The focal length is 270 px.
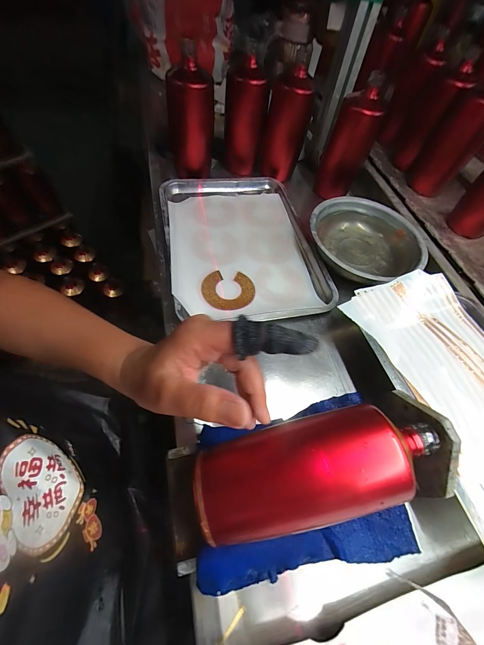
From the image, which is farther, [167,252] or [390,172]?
[390,172]

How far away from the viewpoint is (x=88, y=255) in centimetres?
103.4

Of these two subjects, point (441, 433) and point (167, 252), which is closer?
point (441, 433)

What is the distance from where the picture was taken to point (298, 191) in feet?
2.164

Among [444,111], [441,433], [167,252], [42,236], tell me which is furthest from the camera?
[42,236]

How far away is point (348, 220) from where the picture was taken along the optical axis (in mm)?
532

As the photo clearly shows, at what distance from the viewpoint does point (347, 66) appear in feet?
1.697

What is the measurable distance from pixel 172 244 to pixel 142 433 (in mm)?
301

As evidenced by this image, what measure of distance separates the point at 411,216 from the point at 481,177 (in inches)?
4.60

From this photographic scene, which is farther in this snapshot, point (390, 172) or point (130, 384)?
point (390, 172)

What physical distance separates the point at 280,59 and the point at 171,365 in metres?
0.733

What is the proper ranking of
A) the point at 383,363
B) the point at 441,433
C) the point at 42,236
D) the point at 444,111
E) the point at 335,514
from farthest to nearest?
the point at 42,236 > the point at 444,111 > the point at 383,363 > the point at 441,433 > the point at 335,514

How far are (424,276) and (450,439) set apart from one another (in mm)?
262

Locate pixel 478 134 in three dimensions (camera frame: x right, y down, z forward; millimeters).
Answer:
(440, -349, 509)

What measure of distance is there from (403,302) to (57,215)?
4.043 feet

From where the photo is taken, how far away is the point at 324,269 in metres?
0.473

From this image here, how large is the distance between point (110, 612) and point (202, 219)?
21.31 inches

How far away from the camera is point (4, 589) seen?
0.542 ft

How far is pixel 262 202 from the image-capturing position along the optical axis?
55.5cm

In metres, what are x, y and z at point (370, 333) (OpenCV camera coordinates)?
(0.169, 0.015, 0.361)

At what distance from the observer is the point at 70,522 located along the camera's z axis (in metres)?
0.236

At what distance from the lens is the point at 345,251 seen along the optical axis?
19.85 inches

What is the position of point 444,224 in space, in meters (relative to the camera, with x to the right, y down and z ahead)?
(0.411, -0.199, 0.555)
